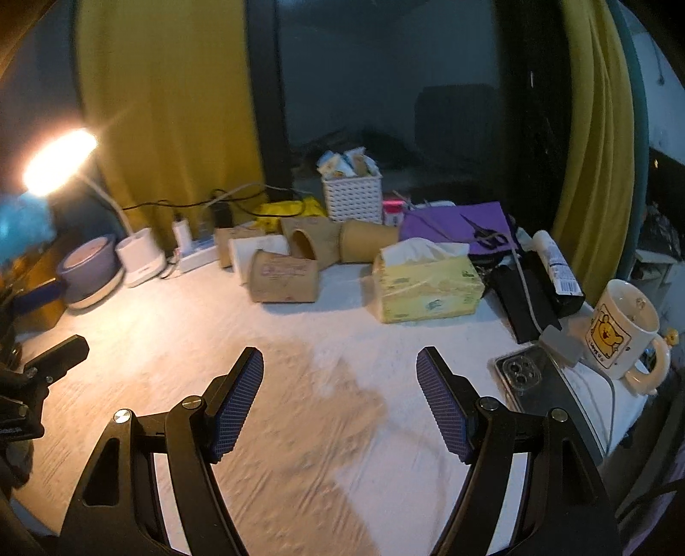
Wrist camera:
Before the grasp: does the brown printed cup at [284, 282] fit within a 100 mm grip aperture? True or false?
true
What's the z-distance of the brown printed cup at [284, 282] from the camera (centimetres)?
31.1 cm
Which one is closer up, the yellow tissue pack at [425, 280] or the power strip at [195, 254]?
the yellow tissue pack
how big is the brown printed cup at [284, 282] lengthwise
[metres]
0.086 m
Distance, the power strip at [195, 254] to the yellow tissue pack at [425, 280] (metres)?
0.399 m
